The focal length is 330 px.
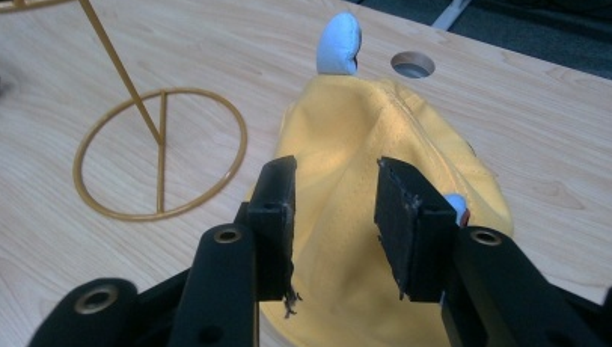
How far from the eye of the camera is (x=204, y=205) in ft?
0.902

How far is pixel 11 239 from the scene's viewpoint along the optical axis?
0.260 metres

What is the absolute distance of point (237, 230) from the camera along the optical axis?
0.072 metres

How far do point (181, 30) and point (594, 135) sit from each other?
47.6 centimetres

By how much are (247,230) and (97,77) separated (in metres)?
0.398

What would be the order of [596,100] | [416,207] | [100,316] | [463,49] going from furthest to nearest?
1. [463,49]
2. [596,100]
3. [416,207]
4. [100,316]

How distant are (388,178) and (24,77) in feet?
1.527

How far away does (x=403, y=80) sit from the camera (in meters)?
0.362

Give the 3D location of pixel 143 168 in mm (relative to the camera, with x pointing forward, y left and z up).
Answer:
(298, 148, 5)

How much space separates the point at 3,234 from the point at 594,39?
1949mm

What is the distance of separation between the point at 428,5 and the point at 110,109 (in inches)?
64.34

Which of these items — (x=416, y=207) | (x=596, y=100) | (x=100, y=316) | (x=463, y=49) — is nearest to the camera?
(x=100, y=316)

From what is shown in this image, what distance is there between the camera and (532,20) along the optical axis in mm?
1473

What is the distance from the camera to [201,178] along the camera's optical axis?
0.291 meters

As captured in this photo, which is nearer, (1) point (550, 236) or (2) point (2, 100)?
(1) point (550, 236)

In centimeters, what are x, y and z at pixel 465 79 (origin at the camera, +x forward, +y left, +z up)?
(36.1, -17.6, 10.4)

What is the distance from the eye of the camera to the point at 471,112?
1.089 ft

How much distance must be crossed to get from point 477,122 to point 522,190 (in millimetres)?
80

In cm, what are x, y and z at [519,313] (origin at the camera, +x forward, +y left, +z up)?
(5.0, -3.3, -2.1)

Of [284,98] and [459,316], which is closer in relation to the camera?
[459,316]

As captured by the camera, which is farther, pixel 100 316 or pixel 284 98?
pixel 284 98

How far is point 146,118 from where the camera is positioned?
278 millimetres

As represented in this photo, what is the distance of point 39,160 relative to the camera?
1.001 ft
